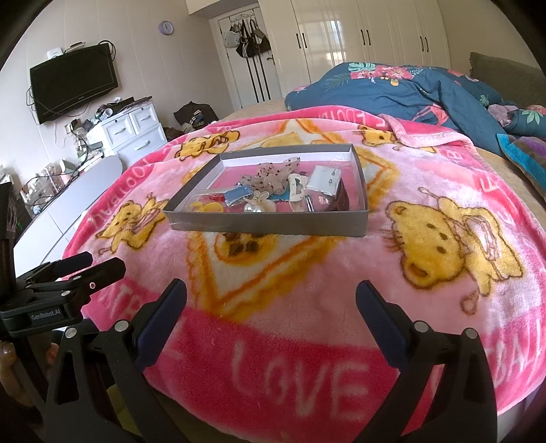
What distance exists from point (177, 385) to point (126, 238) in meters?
0.28

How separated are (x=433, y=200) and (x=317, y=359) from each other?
285 millimetres

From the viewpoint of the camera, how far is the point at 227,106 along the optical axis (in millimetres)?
3049

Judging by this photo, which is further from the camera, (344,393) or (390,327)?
(344,393)

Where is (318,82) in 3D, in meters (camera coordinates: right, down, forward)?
(0.187, -0.560, 0.679)

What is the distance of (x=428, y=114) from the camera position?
1.544 ft

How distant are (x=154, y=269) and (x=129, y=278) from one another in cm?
4.5

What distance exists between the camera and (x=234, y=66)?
2707 mm

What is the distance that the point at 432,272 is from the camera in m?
0.17

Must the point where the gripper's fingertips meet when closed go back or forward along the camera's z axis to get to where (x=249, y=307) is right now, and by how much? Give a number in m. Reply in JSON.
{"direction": "forward", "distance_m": 0.067}

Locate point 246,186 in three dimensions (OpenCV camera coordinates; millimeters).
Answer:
(-38, -59, 321)

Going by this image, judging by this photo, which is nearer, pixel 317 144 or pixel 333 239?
pixel 333 239

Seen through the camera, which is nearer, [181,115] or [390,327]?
[390,327]

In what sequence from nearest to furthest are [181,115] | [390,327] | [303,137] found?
[390,327] < [303,137] < [181,115]

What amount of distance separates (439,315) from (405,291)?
4.6 cm

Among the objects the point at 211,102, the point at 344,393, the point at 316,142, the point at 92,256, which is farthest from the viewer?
the point at 211,102

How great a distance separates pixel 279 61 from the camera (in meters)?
2.09

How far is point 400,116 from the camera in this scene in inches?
19.71

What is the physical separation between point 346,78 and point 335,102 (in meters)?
0.12

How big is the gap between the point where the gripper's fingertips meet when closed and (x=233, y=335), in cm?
9.2

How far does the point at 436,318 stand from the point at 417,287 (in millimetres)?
40

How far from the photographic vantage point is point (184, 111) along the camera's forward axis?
1.99m

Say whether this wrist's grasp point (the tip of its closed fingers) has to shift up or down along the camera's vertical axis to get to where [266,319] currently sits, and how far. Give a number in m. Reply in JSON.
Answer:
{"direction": "down", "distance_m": 0.054}

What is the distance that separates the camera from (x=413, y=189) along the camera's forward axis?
0.941ft

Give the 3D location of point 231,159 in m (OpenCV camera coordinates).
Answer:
(-0.095, -0.152, 0.475)

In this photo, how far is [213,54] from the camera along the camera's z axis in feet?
7.99

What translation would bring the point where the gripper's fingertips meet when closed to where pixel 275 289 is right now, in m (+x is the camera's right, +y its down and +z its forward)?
(0.004, 0.031, 0.079)
